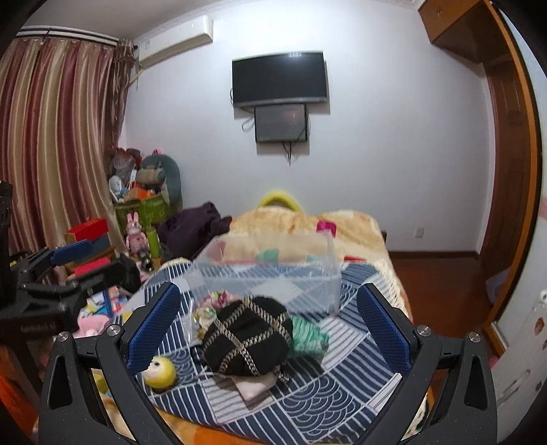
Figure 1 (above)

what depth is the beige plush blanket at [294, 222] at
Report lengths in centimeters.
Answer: 90 centimetres
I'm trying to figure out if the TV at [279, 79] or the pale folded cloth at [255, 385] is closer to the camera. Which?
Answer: the pale folded cloth
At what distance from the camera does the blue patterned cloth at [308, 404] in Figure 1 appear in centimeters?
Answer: 17 centimetres
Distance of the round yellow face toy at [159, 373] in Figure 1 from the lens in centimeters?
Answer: 19 centimetres
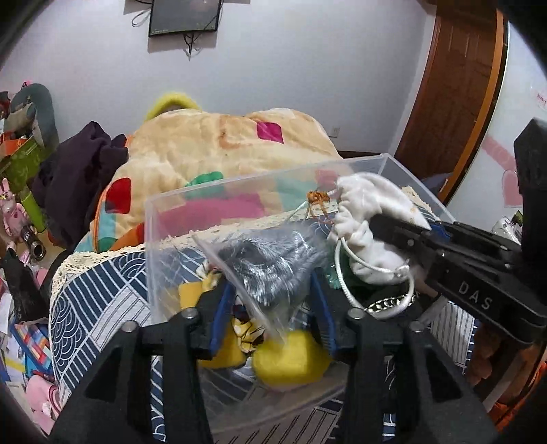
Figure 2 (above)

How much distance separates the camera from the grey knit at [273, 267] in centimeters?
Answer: 11 centimetres
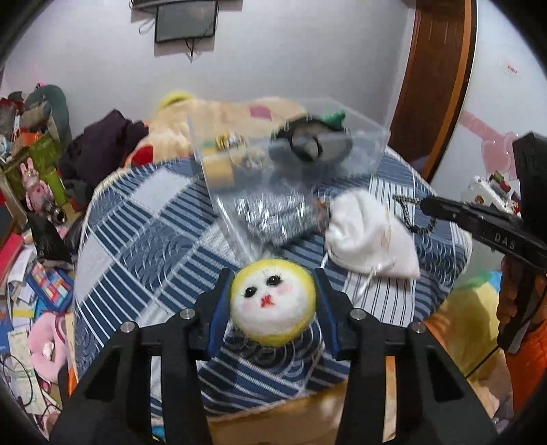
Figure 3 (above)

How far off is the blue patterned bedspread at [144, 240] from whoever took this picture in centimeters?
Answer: 20 centimetres
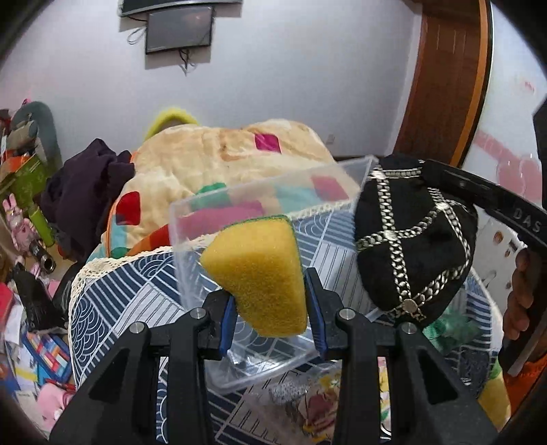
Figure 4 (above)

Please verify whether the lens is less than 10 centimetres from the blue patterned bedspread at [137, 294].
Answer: nope
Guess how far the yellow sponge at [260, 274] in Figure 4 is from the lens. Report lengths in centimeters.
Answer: 8 centimetres
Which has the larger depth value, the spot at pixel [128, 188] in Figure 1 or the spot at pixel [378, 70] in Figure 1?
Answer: the spot at pixel [128, 188] in Figure 1
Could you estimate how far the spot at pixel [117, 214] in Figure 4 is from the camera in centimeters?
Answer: 42 centimetres
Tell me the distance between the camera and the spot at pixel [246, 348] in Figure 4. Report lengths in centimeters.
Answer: 16 centimetres
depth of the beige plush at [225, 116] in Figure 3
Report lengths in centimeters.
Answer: 68 centimetres
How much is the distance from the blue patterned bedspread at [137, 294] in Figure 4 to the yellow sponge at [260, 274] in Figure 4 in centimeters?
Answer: 19 centimetres
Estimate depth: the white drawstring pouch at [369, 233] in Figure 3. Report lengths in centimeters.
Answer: 18 centimetres
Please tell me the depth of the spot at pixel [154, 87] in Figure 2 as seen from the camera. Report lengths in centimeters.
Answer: 93 centimetres
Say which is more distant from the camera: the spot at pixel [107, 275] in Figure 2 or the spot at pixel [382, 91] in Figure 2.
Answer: the spot at pixel [382, 91] in Figure 2
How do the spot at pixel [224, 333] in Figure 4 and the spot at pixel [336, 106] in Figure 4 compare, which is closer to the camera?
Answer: the spot at pixel [224, 333] in Figure 4
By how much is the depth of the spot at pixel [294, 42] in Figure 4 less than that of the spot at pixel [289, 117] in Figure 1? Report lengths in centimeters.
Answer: 36 centimetres
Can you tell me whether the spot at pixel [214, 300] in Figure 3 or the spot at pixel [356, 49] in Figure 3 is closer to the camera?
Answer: the spot at pixel [214, 300] in Figure 3
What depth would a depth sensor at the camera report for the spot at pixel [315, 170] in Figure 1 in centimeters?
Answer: 156 centimetres
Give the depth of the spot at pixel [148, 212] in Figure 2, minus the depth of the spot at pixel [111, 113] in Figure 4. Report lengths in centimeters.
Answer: -77 centimetres
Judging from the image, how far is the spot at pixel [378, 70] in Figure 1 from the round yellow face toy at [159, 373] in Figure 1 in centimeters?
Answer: 199 centimetres
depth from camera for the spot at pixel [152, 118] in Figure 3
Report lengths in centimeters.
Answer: 67 centimetres
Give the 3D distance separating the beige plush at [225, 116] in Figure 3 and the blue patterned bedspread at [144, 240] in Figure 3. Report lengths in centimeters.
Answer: 62 centimetres
